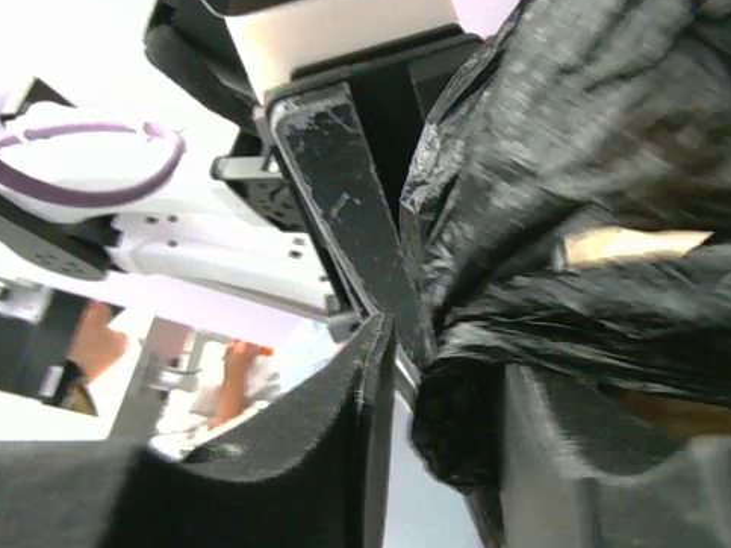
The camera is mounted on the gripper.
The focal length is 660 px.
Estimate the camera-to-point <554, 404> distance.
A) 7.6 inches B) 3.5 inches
B

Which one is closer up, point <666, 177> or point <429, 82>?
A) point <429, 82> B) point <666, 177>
B

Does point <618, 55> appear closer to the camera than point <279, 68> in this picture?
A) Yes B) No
A

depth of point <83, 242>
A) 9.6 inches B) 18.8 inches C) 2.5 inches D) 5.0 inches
B

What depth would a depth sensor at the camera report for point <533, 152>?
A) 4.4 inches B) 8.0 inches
A

